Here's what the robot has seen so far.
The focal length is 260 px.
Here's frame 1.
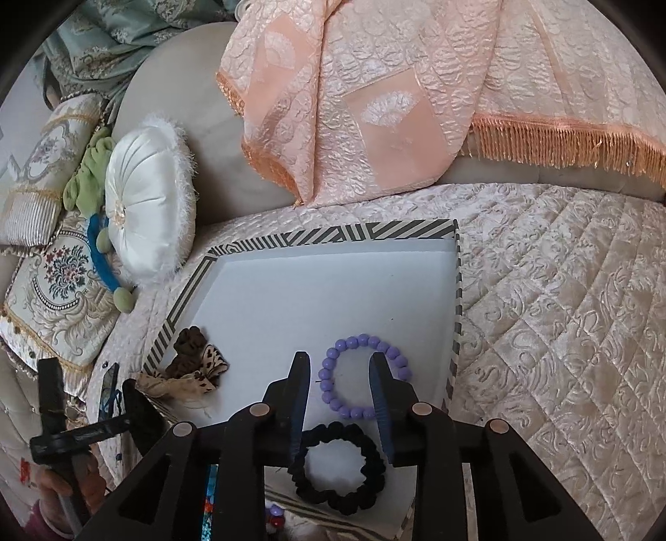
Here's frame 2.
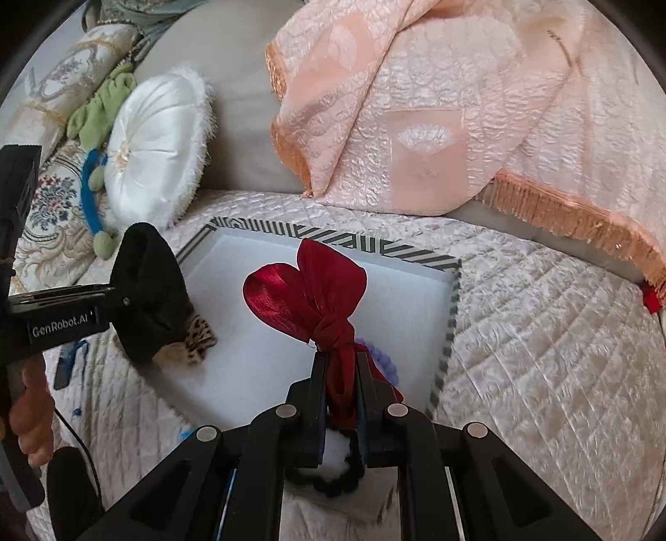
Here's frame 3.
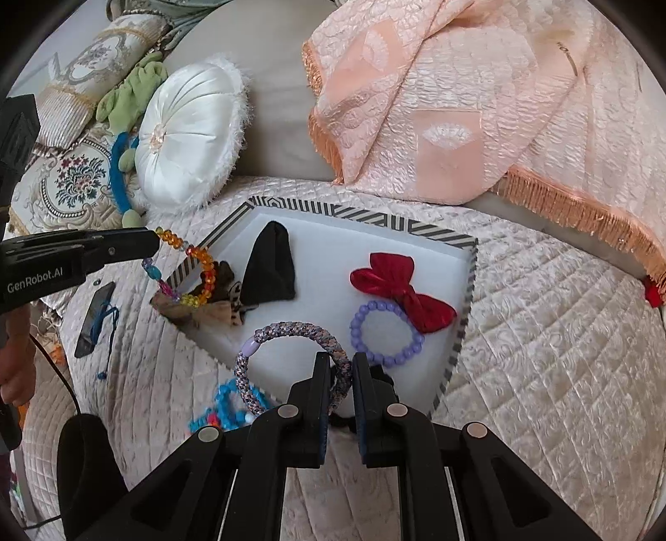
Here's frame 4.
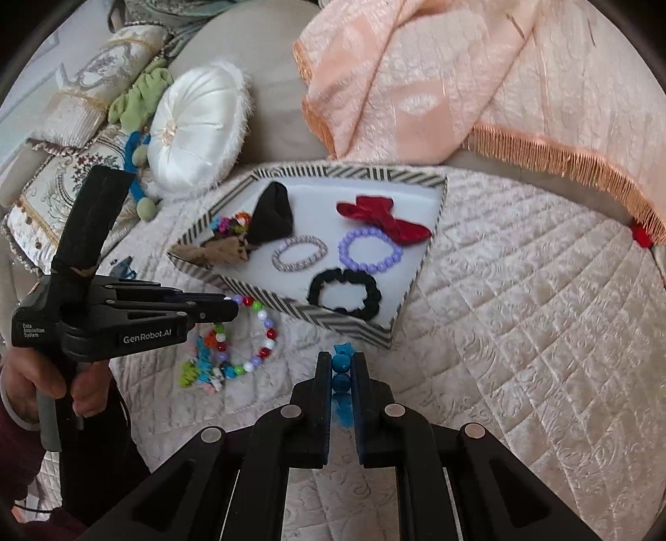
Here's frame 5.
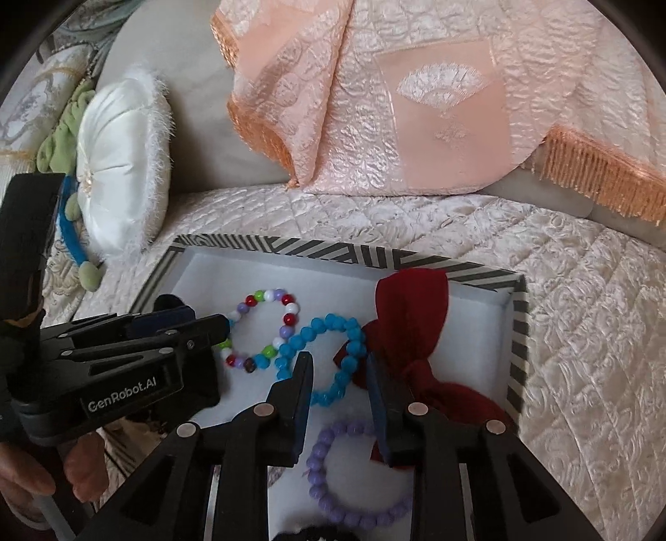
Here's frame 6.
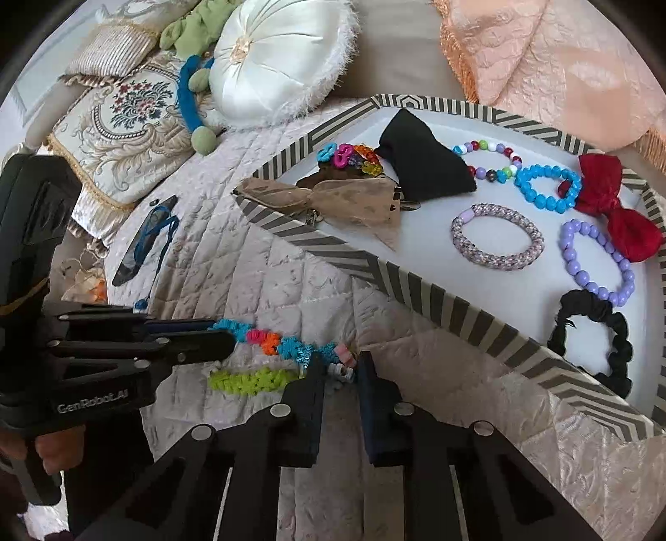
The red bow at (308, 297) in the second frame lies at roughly 12.7cm from the camera.
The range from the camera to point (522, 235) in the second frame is 27.9cm.
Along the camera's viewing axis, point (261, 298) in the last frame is 16.6cm out.
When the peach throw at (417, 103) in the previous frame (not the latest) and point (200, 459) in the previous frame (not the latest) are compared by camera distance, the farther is the peach throw at (417, 103) in the previous frame (not the latest).
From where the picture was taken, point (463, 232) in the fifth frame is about 19.7cm away.
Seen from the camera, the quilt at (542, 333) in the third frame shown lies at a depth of 19.4cm.
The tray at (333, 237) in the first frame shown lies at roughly 25.7cm from the camera.
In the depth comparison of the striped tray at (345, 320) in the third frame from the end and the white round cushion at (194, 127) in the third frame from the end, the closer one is the striped tray.
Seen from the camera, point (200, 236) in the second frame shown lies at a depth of 32.8cm.
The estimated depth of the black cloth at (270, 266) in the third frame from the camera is 26.3cm.
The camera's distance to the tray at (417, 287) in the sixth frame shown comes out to 10.4cm.
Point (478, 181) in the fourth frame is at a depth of 34.0cm.
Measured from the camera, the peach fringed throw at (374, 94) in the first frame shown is 23.9cm away.
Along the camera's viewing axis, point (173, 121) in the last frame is 45.1cm out.
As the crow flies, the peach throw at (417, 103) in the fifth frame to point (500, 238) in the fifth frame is 13.1cm.
